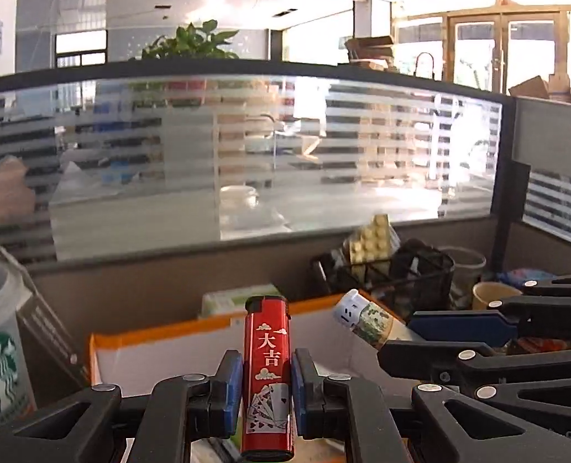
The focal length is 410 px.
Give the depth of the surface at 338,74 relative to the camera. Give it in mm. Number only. 489
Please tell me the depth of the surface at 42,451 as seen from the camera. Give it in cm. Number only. 5.7
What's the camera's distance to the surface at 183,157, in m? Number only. 0.447
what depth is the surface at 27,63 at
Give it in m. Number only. 3.832
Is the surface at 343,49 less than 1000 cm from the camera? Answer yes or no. Yes.
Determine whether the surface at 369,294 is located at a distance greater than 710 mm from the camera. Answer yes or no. No.
